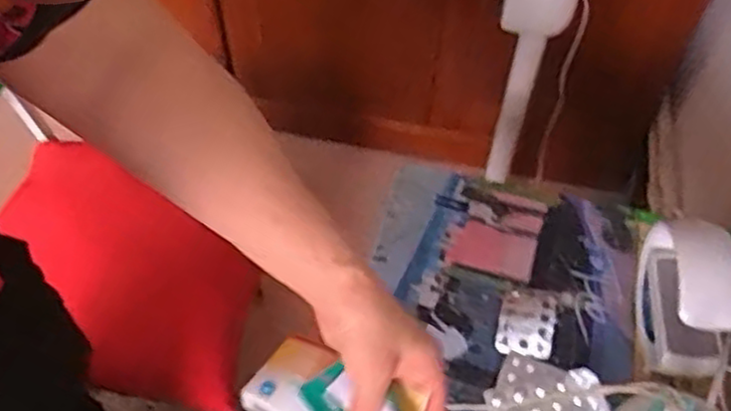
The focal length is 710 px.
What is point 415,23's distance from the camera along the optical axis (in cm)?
149.3

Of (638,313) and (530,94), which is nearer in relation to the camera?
(638,313)

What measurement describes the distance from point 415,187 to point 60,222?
1.575ft

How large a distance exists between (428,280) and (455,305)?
4.2 cm

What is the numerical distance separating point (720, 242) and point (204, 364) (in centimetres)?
64.4

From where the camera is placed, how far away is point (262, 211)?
445 mm

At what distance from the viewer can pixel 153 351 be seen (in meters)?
0.95

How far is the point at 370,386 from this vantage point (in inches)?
19.78

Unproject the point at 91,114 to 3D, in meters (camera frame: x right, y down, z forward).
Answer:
(-0.149, -0.049, 0.385)

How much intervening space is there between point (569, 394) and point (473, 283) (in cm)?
15.8

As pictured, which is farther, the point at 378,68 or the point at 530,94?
the point at 378,68

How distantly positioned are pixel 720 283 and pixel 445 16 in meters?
0.96

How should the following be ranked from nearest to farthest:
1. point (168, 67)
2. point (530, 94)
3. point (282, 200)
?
point (168, 67) → point (282, 200) → point (530, 94)

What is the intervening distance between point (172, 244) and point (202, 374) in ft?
0.59

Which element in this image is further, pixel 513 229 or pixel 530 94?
pixel 530 94

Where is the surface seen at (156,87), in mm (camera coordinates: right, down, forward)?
(-114, -65, 388)

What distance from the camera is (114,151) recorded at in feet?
1.34

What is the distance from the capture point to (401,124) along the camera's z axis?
1619mm

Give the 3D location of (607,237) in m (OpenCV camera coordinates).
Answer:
(0.291, 0.038, 0.846)

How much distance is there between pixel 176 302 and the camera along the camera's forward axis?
957 millimetres

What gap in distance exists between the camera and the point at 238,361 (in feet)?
3.10

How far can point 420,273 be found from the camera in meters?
0.81

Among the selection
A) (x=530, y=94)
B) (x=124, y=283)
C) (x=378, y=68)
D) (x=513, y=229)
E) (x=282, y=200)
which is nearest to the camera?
(x=282, y=200)
